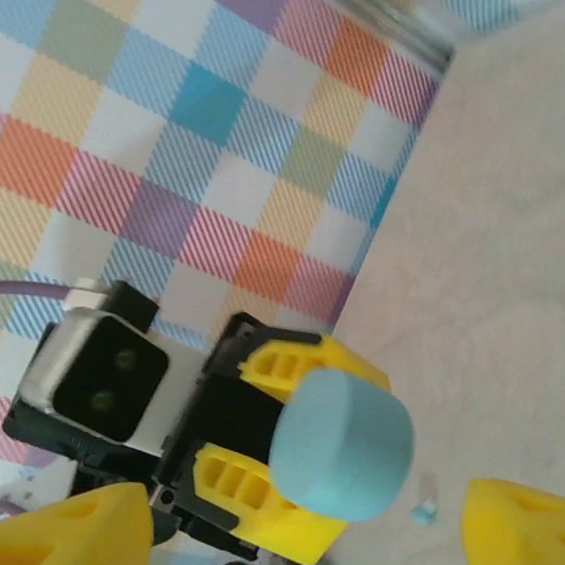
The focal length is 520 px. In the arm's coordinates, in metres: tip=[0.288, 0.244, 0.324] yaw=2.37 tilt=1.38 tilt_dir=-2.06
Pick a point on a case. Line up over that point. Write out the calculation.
Case: at (341, 444)
Going straight down, the gripper lands: right of the image
Gap right in the image ≈ -0.014 m
Gap up in the image ≈ 0.026 m
Image right, in the arm's axes = (cos(yaw), sin(yaw)) = (cos(2.37), sin(2.37)) = (-0.717, 0.697)
Image up, in the arm's axes = (-sin(yaw), cos(yaw)) = (-0.697, -0.717)
Move = gap right × image right + gap up × image up = -0.014 × (-0.717, 0.697) + 0.026 × (-0.697, -0.717) = (-0.008, -0.028) m
Target = tip + move = (0.288, 0.244) + (-0.008, -0.028) = (0.280, 0.216) m
Distance to move = √((-0.008)² + (-0.028)²) = 0.029 m
Lined up already (within 0.02 m)? 0.029 ≥ 0.02, so no
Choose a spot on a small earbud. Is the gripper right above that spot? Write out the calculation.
Small earbud: at (422, 515)
Going straight down, the gripper lands: right of the image
Gap right in the image ≈ -0.262 m
Gap up in the image ≈ 0.162 m
Image right, in the arm's axes = (cos(yaw), sin(yaw)) = (cos(2.37), sin(2.37)) = (-0.717, 0.697)
Image up, in the arm's axes = (-sin(yaw), cos(yaw)) = (-0.697, -0.717)
Move = gap right × image right + gap up × image up = -0.262 × (-0.717, 0.697) + 0.162 × (-0.697, -0.717) = (0.075, -0.299) m
Target = tip + move = (0.288, 0.244) + (0.075, -0.299) = (0.363, -0.055) m
Distance to move = √(0.075² + (-0.299)²) = 0.308 m
Lined up (within 0.02 m)? 0.308 ≥ 0.02, so no
